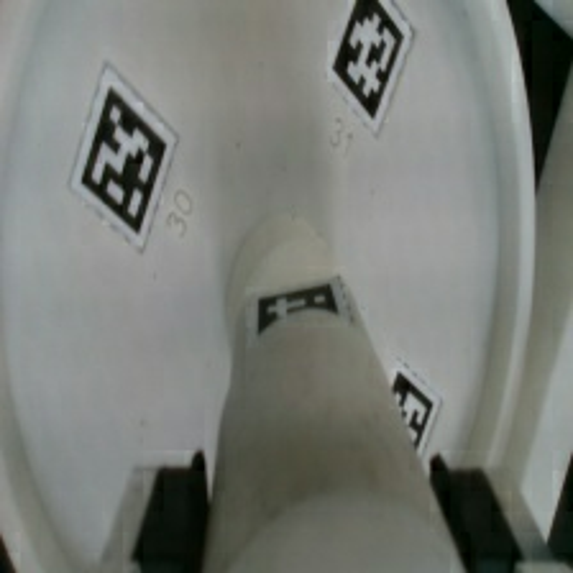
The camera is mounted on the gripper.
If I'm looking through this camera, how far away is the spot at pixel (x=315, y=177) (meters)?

About 0.150 m

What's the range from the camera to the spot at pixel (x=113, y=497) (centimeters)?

About 15.0 cm

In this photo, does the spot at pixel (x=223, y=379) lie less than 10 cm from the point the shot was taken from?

No

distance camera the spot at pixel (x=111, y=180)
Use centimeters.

About 13.4 cm

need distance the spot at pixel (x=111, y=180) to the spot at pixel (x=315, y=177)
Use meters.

About 0.070 m

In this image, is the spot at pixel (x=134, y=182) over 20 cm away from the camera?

No

